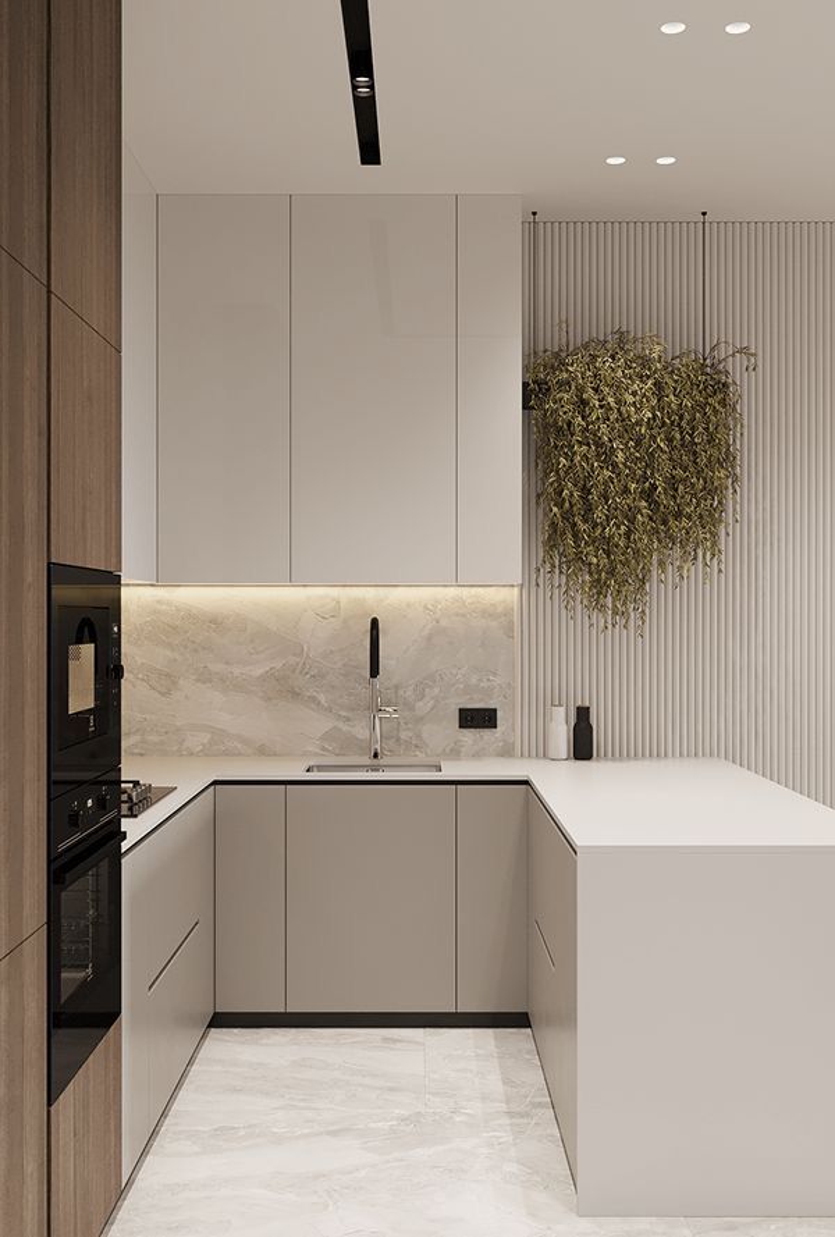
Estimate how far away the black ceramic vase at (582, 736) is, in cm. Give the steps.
Opposite edges: (583, 705), (582, 761)
Real span ≈ 19.3 cm
Span in pixels = sqrt((583 - 582)^2 + (761 - 705)^2) = 56 px
Focal length ≈ 1270 px
Distance = focal length * real span / span in pixels = 1270 * 19.3 / 56 = 437.7 cm
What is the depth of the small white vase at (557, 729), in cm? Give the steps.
Opposite edges: (557, 705), (557, 760)
Real span ≈ 19.2 cm
Span in pixels = 760 - 705 = 55 px
Distance = focal length * real span / span in pixels = 1270 * 19.2 / 55 = 443.3 cm
